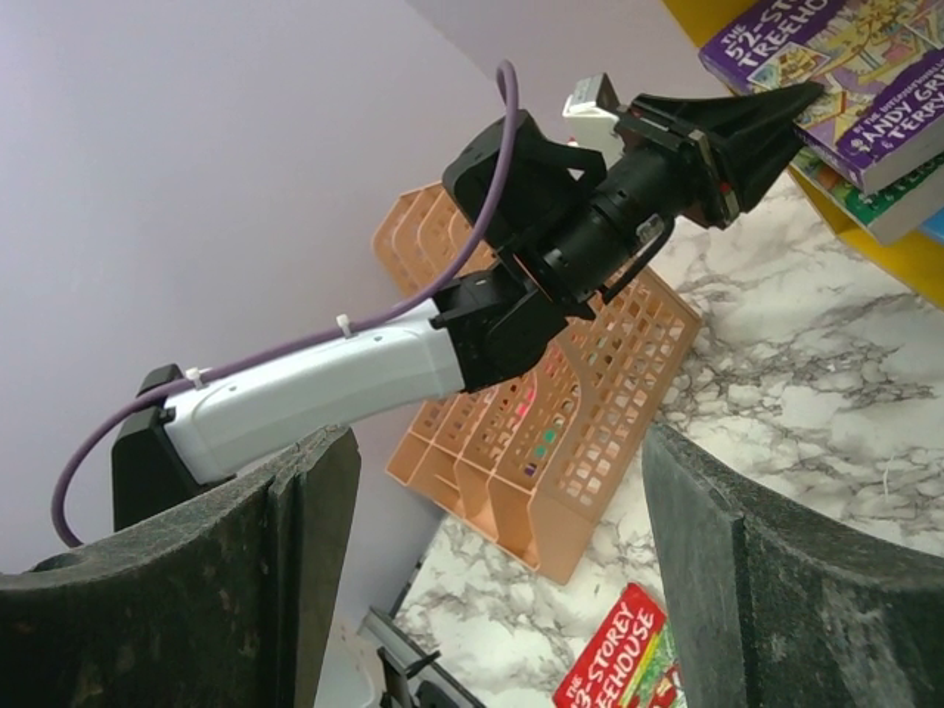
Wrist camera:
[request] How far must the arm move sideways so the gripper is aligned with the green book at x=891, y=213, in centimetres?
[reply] Something like 22.6 centimetres to the right.
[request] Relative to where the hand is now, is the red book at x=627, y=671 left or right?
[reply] Right for the red book at x=627, y=671.
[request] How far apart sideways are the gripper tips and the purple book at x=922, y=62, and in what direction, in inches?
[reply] 9.5 inches to the right.
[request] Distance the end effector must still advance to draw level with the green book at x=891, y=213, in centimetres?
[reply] Something like 22.6 centimetres.
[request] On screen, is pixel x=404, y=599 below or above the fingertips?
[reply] Pixel x=404, y=599 appears below the fingertips in the 2D image.
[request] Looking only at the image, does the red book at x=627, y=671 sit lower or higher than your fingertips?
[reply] In the image, the red book at x=627, y=671 appears lower than the fingertips.
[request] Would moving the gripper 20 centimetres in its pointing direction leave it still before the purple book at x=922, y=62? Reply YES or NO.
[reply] YES
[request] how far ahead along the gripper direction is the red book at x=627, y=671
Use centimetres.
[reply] Approximately 5.4 centimetres.
